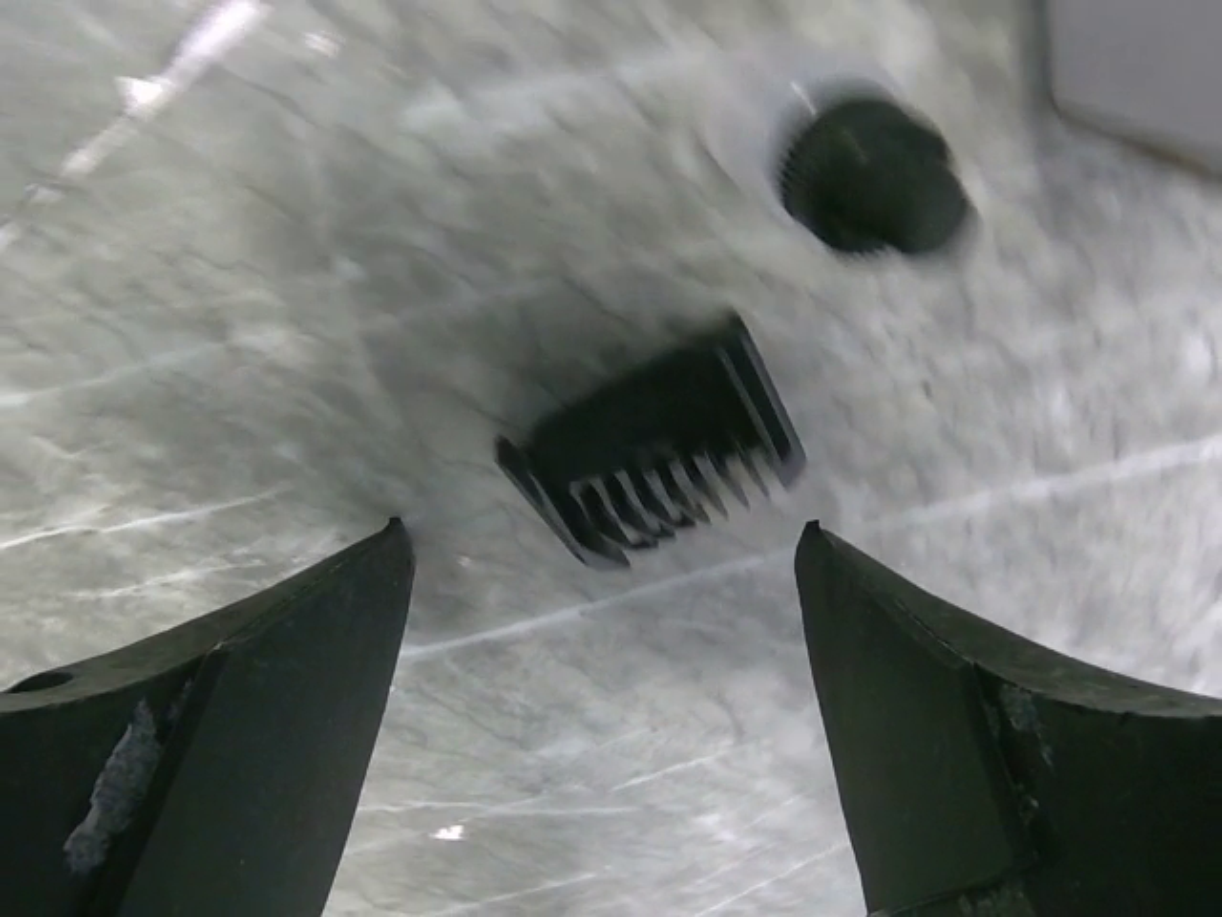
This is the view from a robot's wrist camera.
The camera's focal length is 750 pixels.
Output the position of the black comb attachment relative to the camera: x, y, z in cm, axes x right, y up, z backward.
(1.2, 0.4, -13.7)
